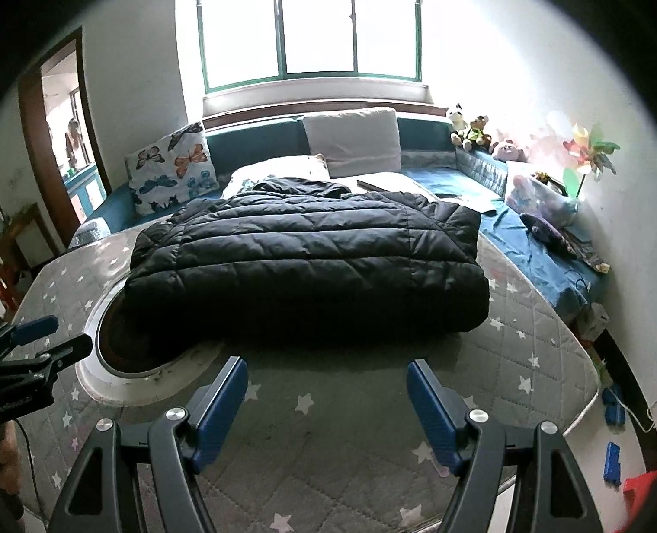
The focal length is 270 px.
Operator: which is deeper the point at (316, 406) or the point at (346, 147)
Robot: Probably the point at (346, 147).
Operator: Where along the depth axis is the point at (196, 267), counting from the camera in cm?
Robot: 25.5 centimeters from the camera.
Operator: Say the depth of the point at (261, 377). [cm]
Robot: Looks like 23.8 centimeters.
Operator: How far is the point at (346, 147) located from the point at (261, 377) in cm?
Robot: Straight line: 145.1 centimeters.
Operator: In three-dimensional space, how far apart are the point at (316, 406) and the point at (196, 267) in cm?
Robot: Looks like 18.3 centimeters.
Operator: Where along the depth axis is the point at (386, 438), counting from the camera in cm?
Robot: About 18.6 centimeters from the camera.
